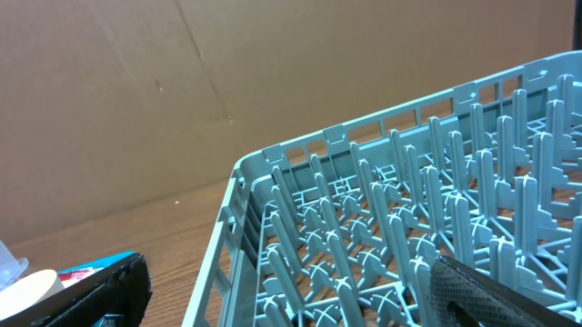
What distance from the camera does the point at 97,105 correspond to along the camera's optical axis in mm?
584

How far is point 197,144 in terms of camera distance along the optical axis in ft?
2.045

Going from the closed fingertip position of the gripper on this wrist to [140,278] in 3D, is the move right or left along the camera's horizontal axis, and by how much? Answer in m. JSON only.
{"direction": "left", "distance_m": 0.046}

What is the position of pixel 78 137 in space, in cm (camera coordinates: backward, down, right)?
(-61.5, -5.2, -44.1)

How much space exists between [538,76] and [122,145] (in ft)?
2.381

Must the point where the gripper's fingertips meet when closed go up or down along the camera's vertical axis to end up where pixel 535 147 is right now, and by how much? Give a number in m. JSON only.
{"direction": "up", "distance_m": 0.049}

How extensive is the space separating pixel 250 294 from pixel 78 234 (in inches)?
22.61

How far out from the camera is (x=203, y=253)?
43.9 centimetres

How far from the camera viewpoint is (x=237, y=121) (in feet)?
1.971

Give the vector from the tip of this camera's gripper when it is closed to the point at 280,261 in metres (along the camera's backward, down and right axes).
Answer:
(-0.156, 0.049, -0.007)

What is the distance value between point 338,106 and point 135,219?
48.9 cm

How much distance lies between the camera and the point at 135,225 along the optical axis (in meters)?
0.603

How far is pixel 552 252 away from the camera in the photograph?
25.1 centimetres

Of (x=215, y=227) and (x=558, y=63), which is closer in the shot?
(x=215, y=227)

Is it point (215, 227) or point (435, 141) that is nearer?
point (215, 227)

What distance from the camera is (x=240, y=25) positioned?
0.522 metres

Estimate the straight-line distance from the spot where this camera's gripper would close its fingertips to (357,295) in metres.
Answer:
0.195

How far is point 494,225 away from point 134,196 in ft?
2.247

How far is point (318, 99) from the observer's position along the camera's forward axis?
0.581 meters

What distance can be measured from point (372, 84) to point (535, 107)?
0.255 m

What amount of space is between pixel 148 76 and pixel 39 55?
198 millimetres

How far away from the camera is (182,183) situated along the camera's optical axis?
66.5 centimetres

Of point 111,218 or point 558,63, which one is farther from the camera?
point 111,218

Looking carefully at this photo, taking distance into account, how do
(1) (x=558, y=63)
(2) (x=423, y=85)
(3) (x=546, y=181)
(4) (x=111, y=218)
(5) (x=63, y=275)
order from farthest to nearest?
(4) (x=111, y=218), (2) (x=423, y=85), (5) (x=63, y=275), (1) (x=558, y=63), (3) (x=546, y=181)

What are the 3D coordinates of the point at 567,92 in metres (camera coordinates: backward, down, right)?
(-0.351, -0.084, 0.335)

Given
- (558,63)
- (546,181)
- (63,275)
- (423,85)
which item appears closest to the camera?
(546,181)

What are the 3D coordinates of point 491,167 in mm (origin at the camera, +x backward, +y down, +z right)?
(-292, 5, 203)
